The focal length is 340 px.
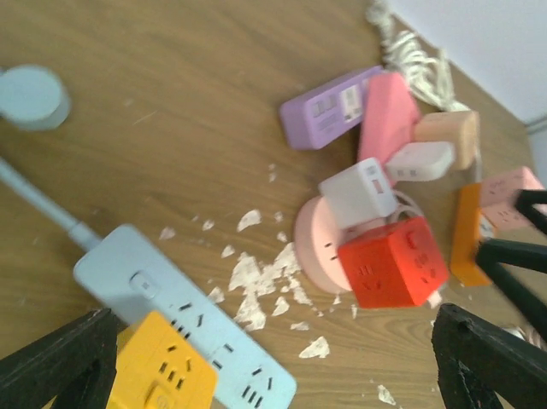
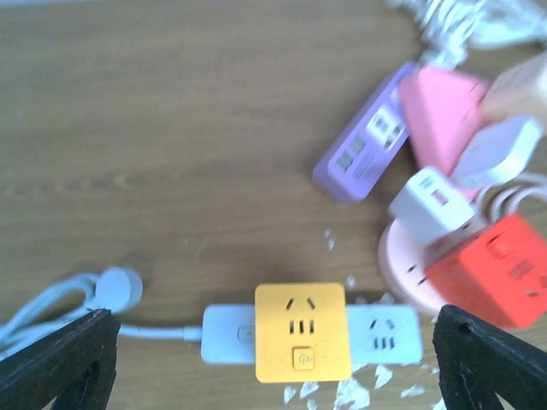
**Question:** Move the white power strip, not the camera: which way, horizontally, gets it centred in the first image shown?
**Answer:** right

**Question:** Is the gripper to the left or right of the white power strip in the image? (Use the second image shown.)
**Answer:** left

